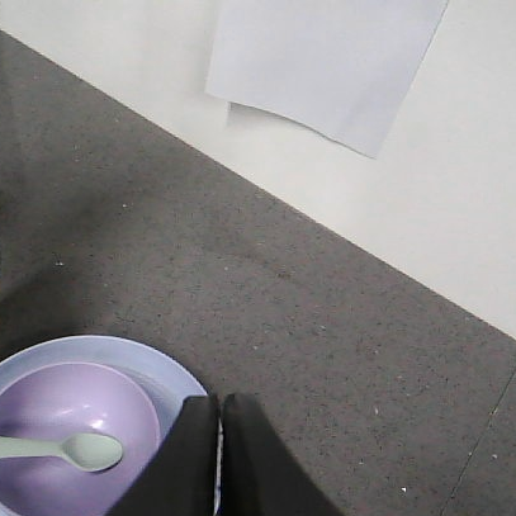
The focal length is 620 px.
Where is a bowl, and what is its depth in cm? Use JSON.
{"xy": [62, 399], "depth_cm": 50.9}
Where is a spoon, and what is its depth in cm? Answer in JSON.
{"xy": [88, 450], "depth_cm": 49.7}
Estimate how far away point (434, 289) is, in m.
0.699
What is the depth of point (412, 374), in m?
0.616
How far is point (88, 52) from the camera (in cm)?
83.0
